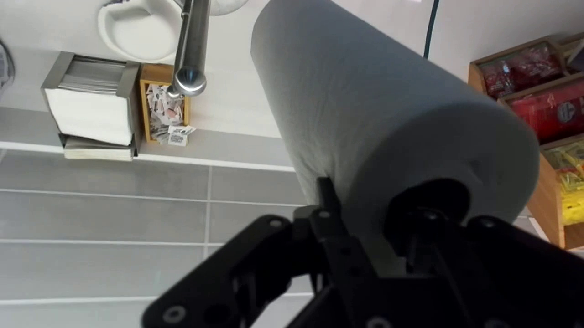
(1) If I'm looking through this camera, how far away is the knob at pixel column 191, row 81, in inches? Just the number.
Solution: 13.4
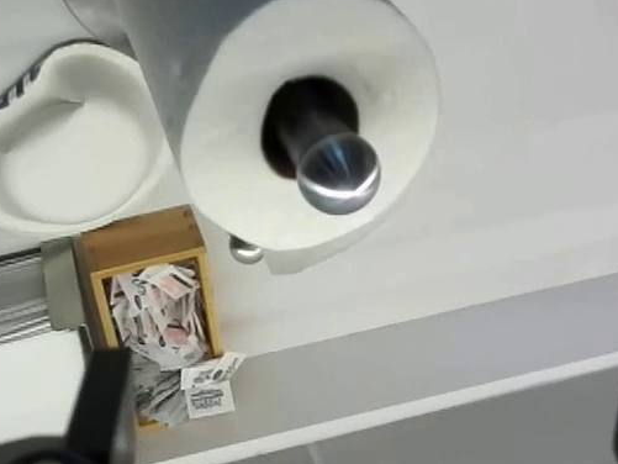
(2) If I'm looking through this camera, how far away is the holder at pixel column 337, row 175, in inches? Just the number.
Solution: 13.3
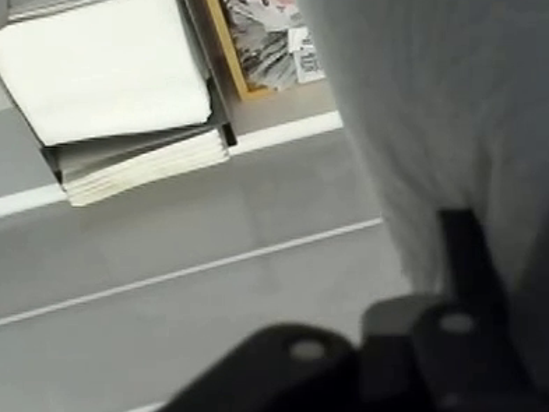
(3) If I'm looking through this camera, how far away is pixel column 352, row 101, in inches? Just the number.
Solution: 7.5
